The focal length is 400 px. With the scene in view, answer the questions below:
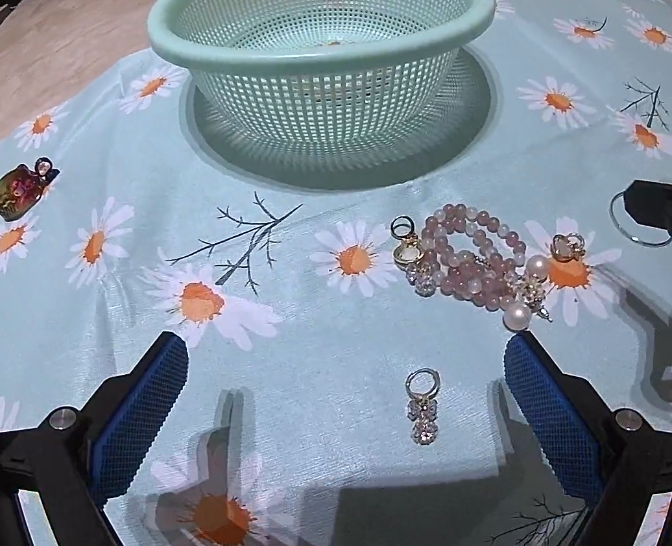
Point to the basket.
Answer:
(322, 48)

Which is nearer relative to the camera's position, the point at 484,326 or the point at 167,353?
the point at 167,353

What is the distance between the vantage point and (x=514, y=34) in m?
0.262

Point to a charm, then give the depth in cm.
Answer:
[17,191], 22.0 cm

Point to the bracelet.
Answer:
(475, 256)

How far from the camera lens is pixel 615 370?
13.5cm

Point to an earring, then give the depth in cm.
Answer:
[423, 404], 14.3 cm

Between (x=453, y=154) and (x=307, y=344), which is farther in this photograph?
(x=453, y=154)

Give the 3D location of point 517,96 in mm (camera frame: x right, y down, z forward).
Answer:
(121, -114, 227)

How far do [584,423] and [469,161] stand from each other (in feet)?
0.541

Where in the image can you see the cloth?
[86,321]

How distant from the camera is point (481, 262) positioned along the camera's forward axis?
17.4cm

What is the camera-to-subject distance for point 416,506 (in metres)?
0.123

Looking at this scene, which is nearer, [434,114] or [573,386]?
[573,386]

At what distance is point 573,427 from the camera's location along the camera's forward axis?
2.81 inches

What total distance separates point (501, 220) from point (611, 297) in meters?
0.067

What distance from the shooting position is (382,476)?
13.0 centimetres

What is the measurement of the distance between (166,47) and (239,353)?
144 mm

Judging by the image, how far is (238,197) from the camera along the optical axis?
0.200 m

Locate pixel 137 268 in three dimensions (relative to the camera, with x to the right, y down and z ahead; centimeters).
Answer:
(-9.9, 0.0, 18.3)

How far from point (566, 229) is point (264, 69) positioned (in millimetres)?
161

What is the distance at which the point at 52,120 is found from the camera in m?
0.273
